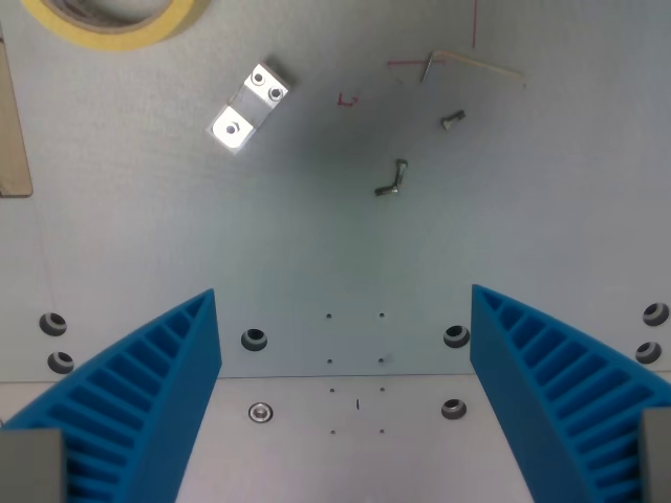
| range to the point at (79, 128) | 38.0 centimeters |
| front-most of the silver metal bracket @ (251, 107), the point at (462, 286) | the silver metal bracket @ (251, 107) |
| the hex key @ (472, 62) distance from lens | 36.9 centimeters |
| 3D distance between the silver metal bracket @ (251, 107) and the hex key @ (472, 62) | 13.1 centimeters |
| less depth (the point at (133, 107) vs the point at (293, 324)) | the point at (133, 107) |
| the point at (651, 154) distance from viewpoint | 39.6 centimeters |
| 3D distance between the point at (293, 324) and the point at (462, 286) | 11.9 centimeters |
